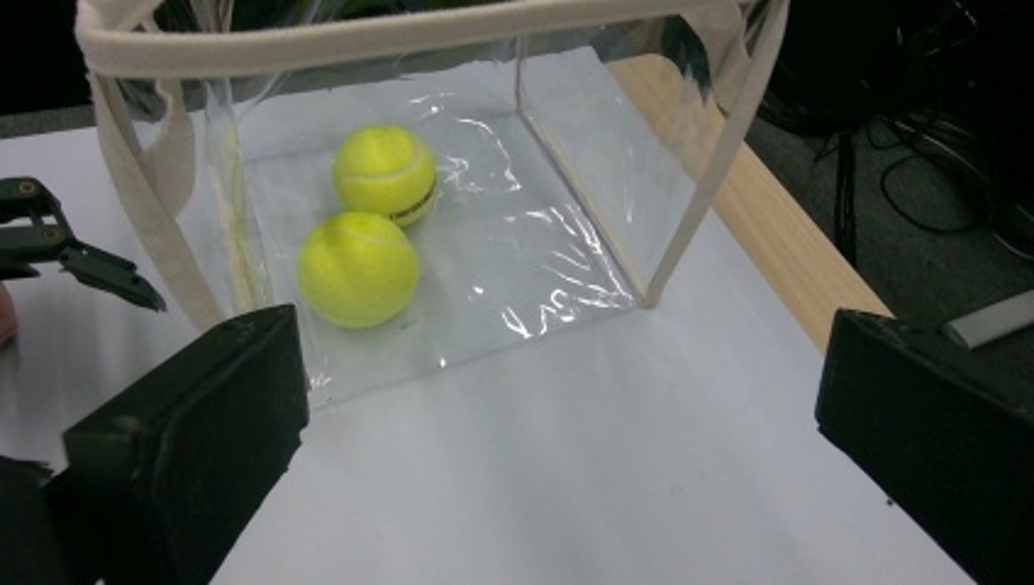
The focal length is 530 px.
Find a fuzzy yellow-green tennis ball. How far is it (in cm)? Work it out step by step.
Pixel: (357, 257)
Endpoints: (298, 270), (418, 270)
Apparent size = 418 - 298 = 120 px
True size ≈ 6.3 cm
Distance = focal length × true size / apparent size = 530 × 6.3 / 120 = 27.8 cm
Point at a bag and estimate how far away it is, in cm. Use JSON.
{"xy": [576, 103], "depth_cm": 45.7}
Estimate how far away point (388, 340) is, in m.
0.322
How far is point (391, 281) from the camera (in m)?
0.293
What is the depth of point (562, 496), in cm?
28.5
